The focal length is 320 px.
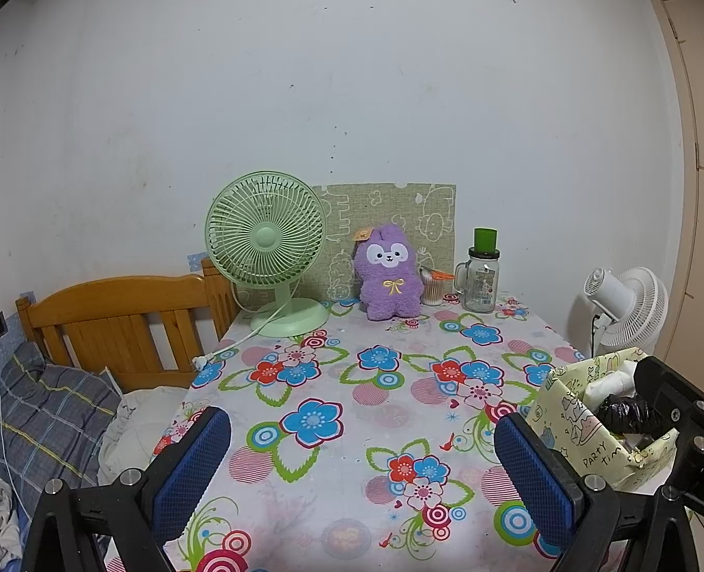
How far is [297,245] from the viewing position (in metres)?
0.548

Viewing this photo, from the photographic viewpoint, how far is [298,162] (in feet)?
2.300

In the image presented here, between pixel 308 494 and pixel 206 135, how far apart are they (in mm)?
763

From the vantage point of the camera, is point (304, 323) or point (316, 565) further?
point (304, 323)

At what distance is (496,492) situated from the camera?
25.5 centimetres

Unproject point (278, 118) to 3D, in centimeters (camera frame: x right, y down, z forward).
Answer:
(-17.3, -39.7, 66.1)

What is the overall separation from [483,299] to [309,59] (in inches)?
27.55

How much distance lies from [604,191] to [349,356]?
0.924 meters

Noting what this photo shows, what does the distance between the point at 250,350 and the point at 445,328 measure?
1.269 ft

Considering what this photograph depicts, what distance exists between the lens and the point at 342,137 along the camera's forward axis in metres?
0.689

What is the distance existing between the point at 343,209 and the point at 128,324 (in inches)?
26.99

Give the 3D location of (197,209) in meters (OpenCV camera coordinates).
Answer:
(-0.383, -0.198, 0.711)

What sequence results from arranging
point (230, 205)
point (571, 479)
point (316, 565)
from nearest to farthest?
point (571, 479) → point (316, 565) → point (230, 205)

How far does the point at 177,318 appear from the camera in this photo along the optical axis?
0.761m

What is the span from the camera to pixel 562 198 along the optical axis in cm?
74.6

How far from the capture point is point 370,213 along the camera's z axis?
751mm

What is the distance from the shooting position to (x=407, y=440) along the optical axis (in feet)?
1.144

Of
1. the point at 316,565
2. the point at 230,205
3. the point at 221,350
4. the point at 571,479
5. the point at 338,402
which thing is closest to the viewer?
the point at 571,479

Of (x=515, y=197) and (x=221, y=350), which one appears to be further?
(x=515, y=197)

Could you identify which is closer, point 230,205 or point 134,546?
point 134,546

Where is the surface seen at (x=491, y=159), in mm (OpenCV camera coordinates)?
(350, -330, 714)

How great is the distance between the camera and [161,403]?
0.536 meters

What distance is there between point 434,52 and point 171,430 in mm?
941
